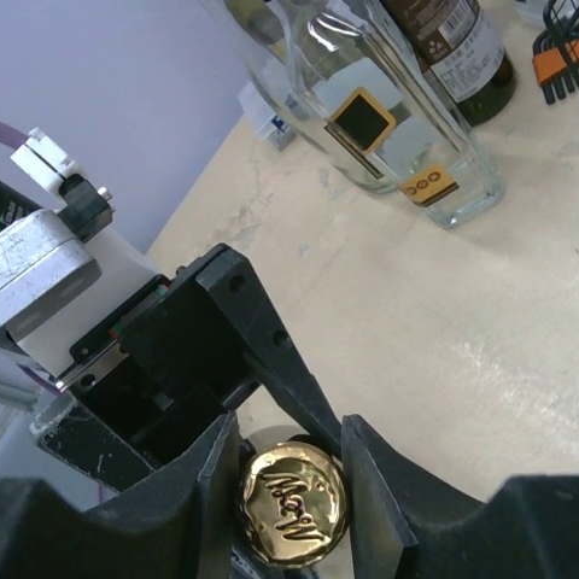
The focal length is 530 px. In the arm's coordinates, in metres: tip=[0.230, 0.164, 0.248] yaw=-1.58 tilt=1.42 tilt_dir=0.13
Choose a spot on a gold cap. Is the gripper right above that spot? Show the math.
Gold cap: pixel (292, 485)
Spot straight below the gripper: (577, 544)
Error right in the image: about 0.013 m (as if seen from straight overhead; perspective puts the point's pixel left of the landing spot)
Error up in the image: about -0.022 m (as if seen from straight overhead; perspective puts the point's pixel above the landing spot)
Image right, in the arm's axes = (cos(yaw), sin(yaw)) = (cos(-1.58), sin(-1.58)) = (-0.009, -1.000)
Image up, in the arm's axes = (-sin(yaw), cos(yaw)) = (1.000, -0.009)
Move = error right * image right + error up * image up = 0.013 * (-0.009, -1.000) + (-0.022) * (1.000, -0.009) = (-0.022, -0.013) m
New position = tip + move = (0.230, 0.164) + (-0.022, -0.013) = (0.208, 0.151) m
Distance to move = sqrt((-0.022)^2 + (-0.013)^2) = 0.026 m
Lined up (within 0.02 m)? 0.026 >= 0.02, so no
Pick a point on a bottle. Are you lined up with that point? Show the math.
Bottle: pixel (356, 79)
Spot straight below the gripper: (577, 544)
Error right in the image: about 0.001 m
Error up in the image: about 0.242 m
Image right, in the arm's axes = (cos(yaw), sin(yaw)) = (cos(-1.58), sin(-1.58)) = (-0.009, -1.000)
Image up, in the arm's axes = (-sin(yaw), cos(yaw)) = (1.000, -0.009)
Move = error right * image right + error up * image up = 0.001 * (-0.009, -1.000) + 0.242 * (1.000, -0.009) = (0.242, -0.003) m
New position = tip + move = (0.230, 0.164) + (0.242, -0.003) = (0.472, 0.161) m
Distance to move = sqrt(0.242^2 + (-0.003)^2) = 0.242 m
Lined up (within 0.02 m)? 0.242 >= 0.02, so no
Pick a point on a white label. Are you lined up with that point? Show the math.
White label: pixel (466, 69)
Spot straight below the gripper: (577, 544)
Error right in the image: about 0.043 m (as if seen from straight overhead; perspective puts the point's pixel left of the landing spot)
Error up in the image: about 0.336 m
Image right, in the arm's axes = (cos(yaw), sin(yaw)) = (cos(-1.58), sin(-1.58)) = (-0.009, -1.000)
Image up, in the arm's axes = (-sin(yaw), cos(yaw)) = (1.000, -0.009)
Move = error right * image right + error up * image up = 0.043 * (-0.009, -1.000) + 0.336 * (1.000, -0.009) = (0.336, -0.046) m
New position = tip + move = (0.230, 0.164) + (0.336, -0.046) = (0.566, 0.118) m
Distance to move = sqrt(0.336^2 + (-0.046)^2) = 0.339 m
Lined up (within 0.02 m)? 0.339 >= 0.02, so no
